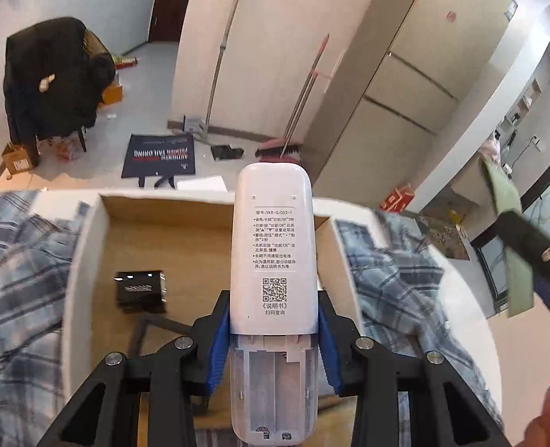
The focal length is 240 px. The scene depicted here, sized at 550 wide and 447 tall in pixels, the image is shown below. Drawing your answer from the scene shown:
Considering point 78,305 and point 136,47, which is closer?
point 78,305

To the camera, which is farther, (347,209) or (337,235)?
(347,209)

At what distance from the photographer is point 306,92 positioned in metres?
1.133

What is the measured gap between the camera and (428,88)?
832mm

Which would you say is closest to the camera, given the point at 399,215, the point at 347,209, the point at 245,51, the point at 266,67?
the point at 347,209

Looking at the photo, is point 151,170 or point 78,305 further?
point 151,170

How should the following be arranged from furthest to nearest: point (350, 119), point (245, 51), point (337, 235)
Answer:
point (245, 51)
point (350, 119)
point (337, 235)

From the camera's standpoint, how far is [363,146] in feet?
3.749

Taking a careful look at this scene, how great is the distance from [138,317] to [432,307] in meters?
0.324

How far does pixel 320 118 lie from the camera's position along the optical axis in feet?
4.497

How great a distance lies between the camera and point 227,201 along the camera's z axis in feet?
0.722

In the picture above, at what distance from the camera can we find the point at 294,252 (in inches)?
4.15

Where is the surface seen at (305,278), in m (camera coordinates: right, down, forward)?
(0.013, 0.024, 0.102)

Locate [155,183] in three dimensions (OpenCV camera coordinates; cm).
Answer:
(-62.7, -21.8, 115.9)

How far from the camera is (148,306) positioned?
15.9cm

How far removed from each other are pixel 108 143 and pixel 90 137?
0.184 metres

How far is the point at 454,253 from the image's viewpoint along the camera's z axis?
5.678 feet

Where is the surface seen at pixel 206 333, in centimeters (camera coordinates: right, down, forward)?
(-2.5, 4.0, 8.0)

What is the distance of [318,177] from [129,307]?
1.259 meters

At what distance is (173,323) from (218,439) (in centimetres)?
10.7

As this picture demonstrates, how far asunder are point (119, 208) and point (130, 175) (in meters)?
1.166

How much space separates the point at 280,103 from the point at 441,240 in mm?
1715

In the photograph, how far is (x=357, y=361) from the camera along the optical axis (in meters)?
0.068
